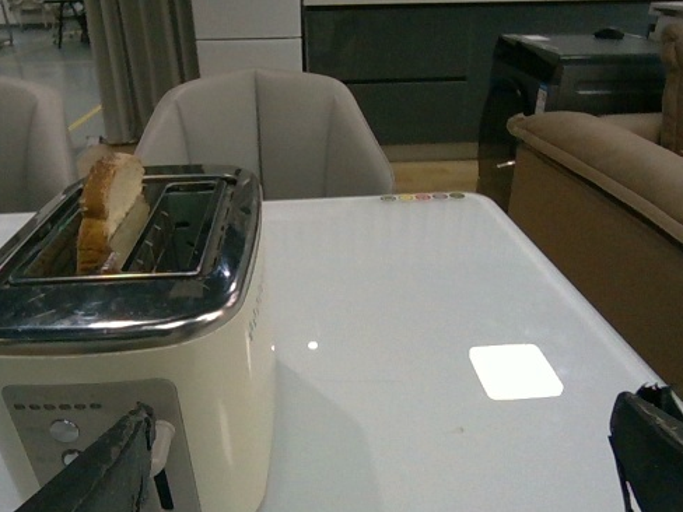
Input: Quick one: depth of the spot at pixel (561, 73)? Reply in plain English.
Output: The depth of the spot at pixel (561, 73) is 72.6 in.
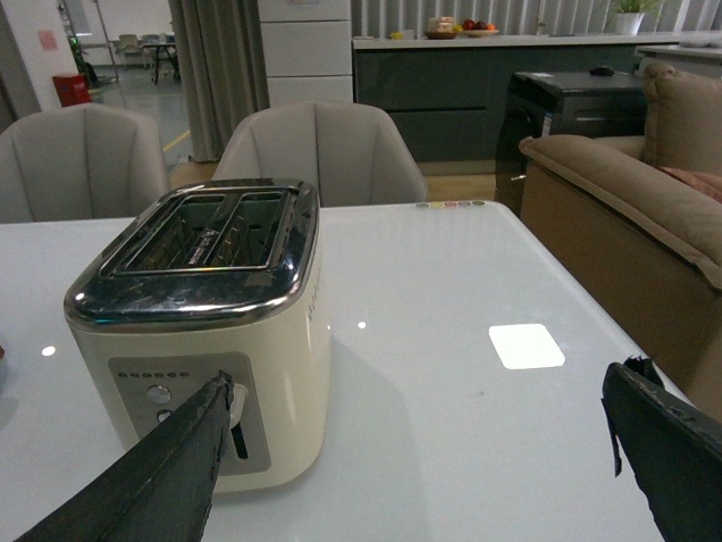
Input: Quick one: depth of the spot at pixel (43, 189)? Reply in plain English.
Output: The depth of the spot at pixel (43, 189) is 40.7 in.
